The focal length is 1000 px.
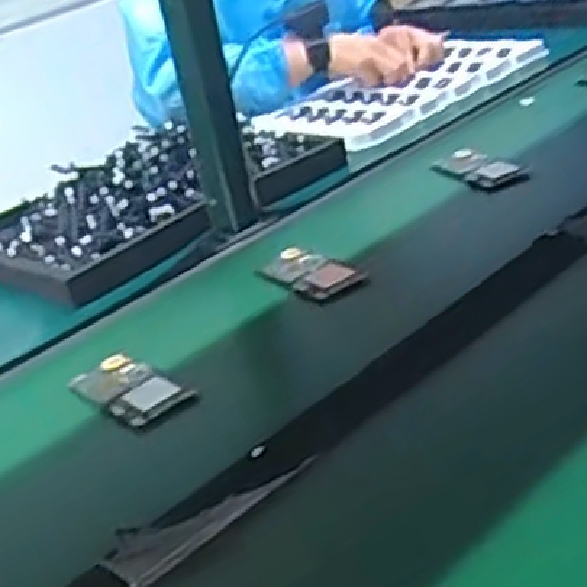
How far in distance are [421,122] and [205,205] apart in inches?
14.37

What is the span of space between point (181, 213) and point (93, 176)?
0.110m

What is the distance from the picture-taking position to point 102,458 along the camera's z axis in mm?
818

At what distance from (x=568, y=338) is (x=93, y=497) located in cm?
65.0

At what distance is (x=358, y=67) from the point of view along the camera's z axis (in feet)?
4.736

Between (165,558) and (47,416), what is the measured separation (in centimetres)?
23.1

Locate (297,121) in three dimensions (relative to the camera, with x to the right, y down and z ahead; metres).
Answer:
(0.006, -0.239, 1.402)

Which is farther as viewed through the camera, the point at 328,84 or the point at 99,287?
the point at 328,84

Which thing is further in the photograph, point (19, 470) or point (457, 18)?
point (457, 18)

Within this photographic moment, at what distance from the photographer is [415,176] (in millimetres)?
1223

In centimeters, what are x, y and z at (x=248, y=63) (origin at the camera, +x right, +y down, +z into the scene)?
(-6.4, -32.9, 144.9)

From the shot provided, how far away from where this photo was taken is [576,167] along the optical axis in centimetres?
118.7

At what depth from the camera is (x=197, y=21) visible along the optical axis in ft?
3.357

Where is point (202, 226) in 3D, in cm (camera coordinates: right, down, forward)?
(-10.1, -7.4, 111.7)

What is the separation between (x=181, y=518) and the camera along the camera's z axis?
2.265 ft

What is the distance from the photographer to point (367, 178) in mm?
1248

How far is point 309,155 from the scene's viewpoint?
1.251 metres

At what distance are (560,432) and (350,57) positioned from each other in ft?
2.039

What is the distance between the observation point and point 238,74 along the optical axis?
1.453 meters

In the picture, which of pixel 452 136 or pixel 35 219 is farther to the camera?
pixel 452 136

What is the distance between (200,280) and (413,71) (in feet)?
1.780

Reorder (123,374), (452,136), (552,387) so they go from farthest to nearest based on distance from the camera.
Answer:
(452,136), (552,387), (123,374)

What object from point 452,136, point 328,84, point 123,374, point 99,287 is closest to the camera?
point 123,374
